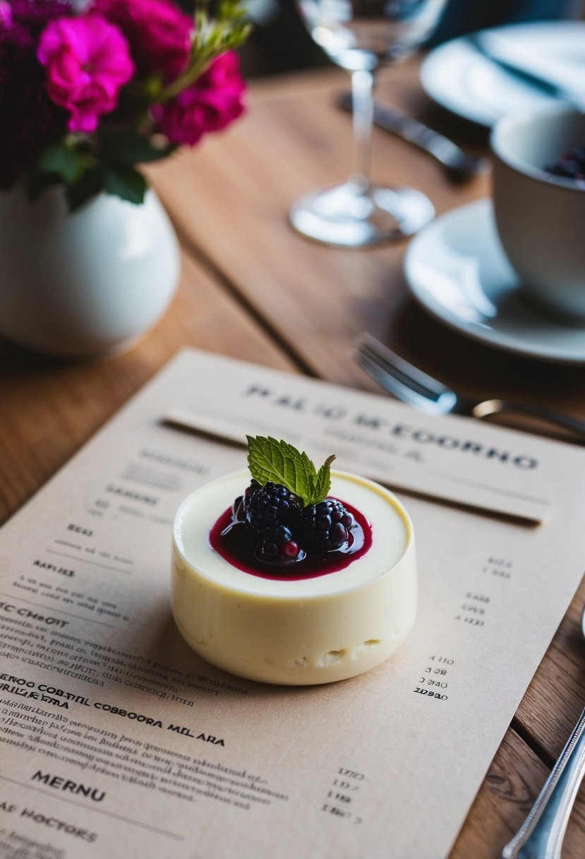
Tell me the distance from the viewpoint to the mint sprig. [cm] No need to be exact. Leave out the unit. 48
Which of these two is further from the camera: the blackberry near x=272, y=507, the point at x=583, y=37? point at x=583, y=37
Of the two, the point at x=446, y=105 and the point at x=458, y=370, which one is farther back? point at x=446, y=105
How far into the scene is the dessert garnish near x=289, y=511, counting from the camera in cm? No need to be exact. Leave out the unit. 47
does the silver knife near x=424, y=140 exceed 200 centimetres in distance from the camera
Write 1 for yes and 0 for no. 0
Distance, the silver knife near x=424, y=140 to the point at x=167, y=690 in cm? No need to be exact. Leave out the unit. 48
